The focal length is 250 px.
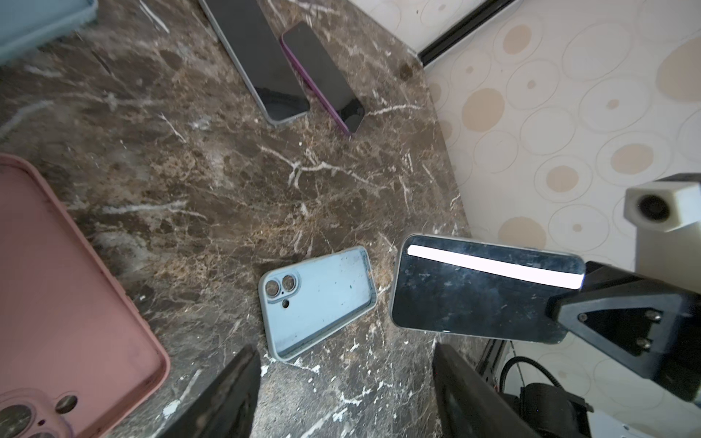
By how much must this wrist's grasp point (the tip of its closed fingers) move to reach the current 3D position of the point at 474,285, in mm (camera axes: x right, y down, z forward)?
(97, -4, 92)

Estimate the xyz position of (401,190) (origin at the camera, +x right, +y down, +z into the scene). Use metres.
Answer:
(0.096, -0.048, 0.438)

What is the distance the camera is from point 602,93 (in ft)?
1.67

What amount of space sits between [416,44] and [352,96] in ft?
1.43

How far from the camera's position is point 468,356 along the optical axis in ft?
1.57

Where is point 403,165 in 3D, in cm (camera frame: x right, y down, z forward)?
(10.7, -9.5, 46.5)

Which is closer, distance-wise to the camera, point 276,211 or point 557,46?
point 276,211

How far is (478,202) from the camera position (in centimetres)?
69.7

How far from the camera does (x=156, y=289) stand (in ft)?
0.55

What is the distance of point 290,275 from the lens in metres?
0.24

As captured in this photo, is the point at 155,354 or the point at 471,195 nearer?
the point at 155,354

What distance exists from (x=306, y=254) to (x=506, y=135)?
0.63m

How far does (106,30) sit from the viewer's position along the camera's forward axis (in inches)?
7.16

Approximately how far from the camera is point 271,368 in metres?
0.21

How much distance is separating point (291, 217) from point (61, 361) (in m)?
0.18

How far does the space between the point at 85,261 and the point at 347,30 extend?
1.539 ft

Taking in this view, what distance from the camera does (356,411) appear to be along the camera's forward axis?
0.26 metres

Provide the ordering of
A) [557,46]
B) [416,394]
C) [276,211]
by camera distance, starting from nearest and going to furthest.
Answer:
[276,211]
[416,394]
[557,46]

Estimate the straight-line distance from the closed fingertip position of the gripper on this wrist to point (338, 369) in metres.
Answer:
0.19

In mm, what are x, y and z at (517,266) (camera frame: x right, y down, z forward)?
(128, 34, 184)

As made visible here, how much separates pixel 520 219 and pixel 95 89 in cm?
78.3

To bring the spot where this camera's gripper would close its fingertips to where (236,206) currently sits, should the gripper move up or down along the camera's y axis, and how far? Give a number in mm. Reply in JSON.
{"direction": "up", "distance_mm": 62}

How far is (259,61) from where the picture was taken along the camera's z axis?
268 millimetres

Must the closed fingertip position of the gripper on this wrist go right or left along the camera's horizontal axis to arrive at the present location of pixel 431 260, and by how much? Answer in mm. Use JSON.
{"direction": "right", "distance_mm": 63}

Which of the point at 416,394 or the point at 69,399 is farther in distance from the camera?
the point at 416,394

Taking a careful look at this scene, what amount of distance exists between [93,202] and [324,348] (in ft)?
0.71

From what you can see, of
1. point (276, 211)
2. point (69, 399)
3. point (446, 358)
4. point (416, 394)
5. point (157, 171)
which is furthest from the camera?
point (416, 394)
